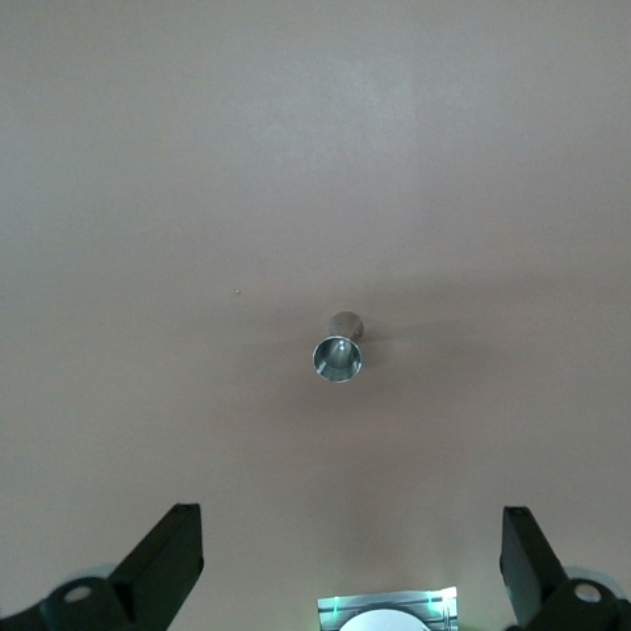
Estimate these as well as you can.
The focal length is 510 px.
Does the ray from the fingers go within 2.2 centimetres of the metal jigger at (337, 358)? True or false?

False.

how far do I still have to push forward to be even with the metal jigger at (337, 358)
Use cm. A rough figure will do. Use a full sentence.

For the fingertips to be even with the metal jigger at (337, 358), the arm must advance 38 centimetres.

